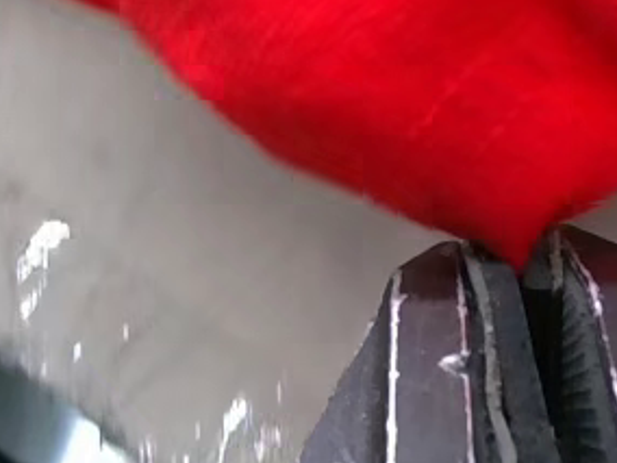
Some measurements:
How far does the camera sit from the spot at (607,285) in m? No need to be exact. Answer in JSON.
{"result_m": 0.07}
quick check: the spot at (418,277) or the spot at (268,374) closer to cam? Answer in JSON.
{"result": "spot at (418,277)"}
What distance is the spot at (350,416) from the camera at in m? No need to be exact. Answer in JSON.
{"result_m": 0.07}
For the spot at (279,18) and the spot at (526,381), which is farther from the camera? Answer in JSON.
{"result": "spot at (279,18)"}
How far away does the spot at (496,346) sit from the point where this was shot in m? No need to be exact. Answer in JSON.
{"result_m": 0.07}
